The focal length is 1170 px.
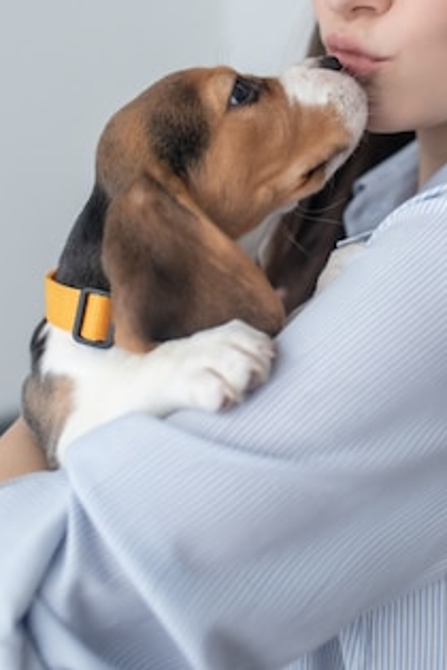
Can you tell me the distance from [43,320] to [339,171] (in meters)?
0.42

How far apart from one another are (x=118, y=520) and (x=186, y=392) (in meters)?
0.14

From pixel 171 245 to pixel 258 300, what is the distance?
0.09m

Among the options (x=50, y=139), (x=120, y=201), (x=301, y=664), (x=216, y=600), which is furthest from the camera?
(x=50, y=139)

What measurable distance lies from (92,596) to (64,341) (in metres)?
0.44

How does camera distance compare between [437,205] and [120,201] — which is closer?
[437,205]

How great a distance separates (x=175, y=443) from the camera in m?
0.74

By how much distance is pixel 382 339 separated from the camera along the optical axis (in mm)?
769

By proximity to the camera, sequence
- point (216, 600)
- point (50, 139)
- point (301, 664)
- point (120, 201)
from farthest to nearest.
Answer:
point (50, 139) > point (120, 201) > point (301, 664) > point (216, 600)

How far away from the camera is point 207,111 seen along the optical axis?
1.23 metres

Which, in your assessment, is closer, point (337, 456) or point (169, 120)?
point (337, 456)

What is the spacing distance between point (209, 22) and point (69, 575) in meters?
1.02

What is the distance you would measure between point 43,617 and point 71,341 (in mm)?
437

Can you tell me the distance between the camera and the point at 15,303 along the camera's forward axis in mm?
1486

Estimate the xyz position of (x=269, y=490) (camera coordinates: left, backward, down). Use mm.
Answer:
(-29, -739, 96)

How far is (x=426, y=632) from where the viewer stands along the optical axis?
883 millimetres

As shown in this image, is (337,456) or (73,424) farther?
(73,424)

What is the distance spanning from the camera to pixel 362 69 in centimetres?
109

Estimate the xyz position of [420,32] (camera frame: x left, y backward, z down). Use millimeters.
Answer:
(-172, -995, -264)

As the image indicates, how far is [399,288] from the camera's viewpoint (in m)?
0.78

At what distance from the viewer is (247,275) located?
1020 millimetres

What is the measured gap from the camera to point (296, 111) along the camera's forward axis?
1192mm

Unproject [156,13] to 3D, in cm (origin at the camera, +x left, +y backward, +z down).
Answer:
(9, -145, -40)
